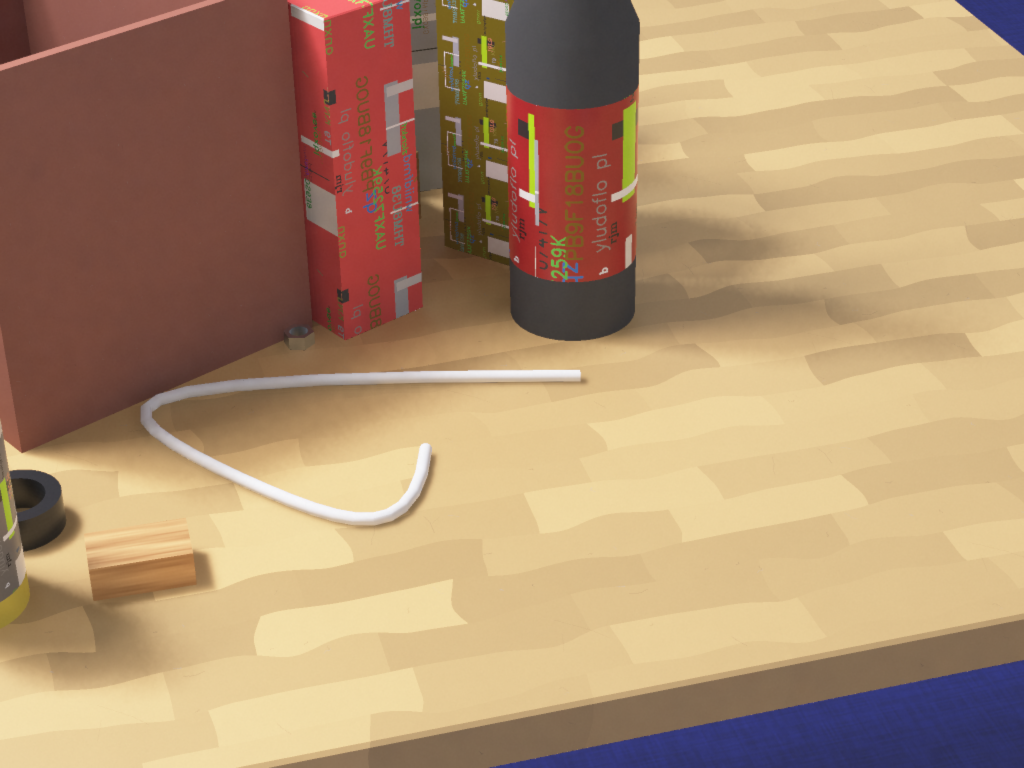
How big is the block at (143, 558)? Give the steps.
Actual span: about 5.1 cm
Edges: (88, 567), (192, 551)
Span in pixels = sqrt((192 - 88)^2 + (567 - 551)^2) = 105 px
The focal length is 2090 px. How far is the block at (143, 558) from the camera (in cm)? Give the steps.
Depth = focal length * actual span / span in pixels = 2090 * 5.1 / 105 = 101.5 cm
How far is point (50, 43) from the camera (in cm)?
137.3
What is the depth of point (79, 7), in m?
1.32
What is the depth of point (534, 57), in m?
1.16
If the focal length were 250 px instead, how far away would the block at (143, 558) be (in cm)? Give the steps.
Depth = focal length * actual span / span in pixels = 250 * 5.1 / 105 = 12.1 cm
